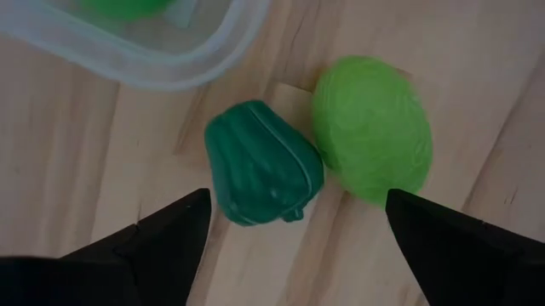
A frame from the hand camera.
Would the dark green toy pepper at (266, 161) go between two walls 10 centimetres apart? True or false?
True.
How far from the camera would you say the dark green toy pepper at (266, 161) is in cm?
10.9 centimetres.
